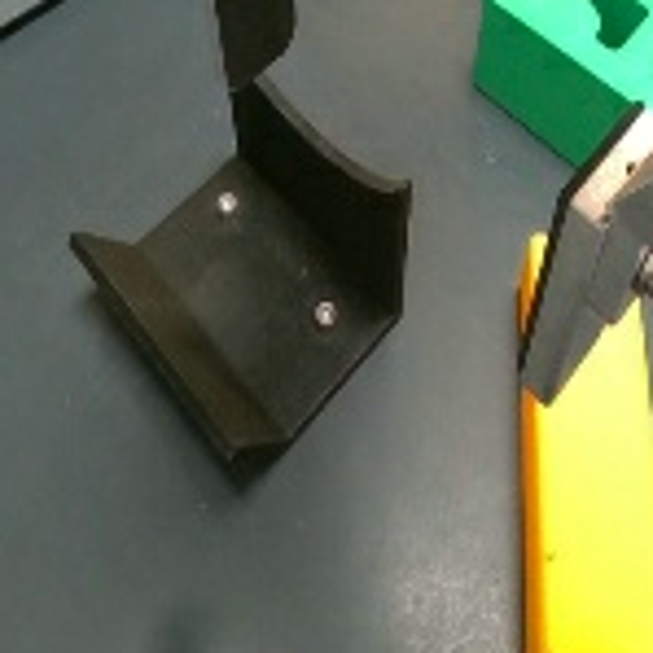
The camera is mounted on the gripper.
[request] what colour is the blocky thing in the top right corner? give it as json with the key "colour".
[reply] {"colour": "green"}
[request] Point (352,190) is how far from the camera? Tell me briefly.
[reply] Close to 308 mm.
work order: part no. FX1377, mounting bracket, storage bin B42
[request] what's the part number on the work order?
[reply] the part number is FX1377.
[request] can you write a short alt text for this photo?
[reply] a black bracket-like holder sits on a dark grey surface, with a green block and a yellow object off to the right.
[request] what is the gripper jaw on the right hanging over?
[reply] it's hanging over the flat yellow object.
